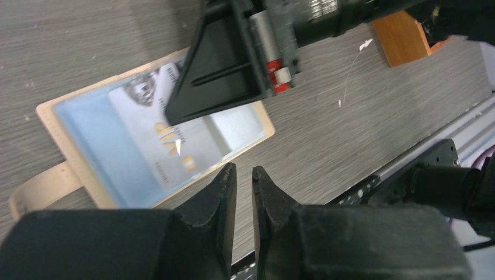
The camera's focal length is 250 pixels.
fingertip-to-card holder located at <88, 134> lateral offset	left: 4.3 inches
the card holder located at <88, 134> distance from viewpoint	7.0 inches
